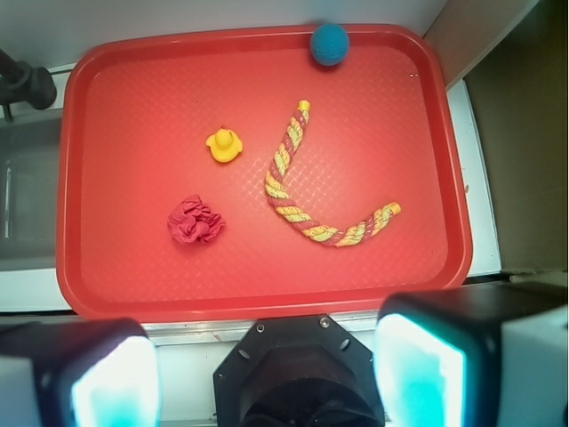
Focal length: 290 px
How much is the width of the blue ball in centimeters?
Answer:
Around 4.0 cm across.
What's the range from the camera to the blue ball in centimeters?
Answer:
29.4 cm from the camera.
